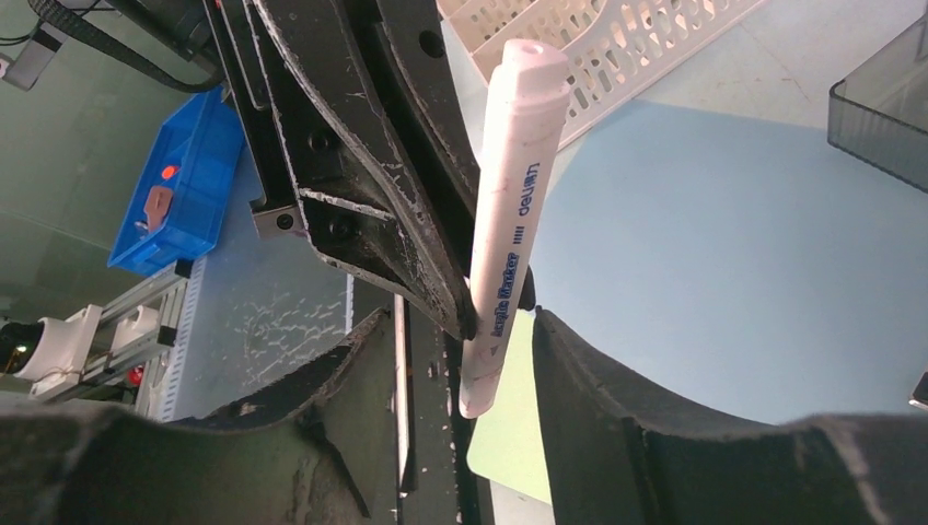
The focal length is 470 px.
Q1. left or right to line up w/ the marker at 530,90?
A1. Right

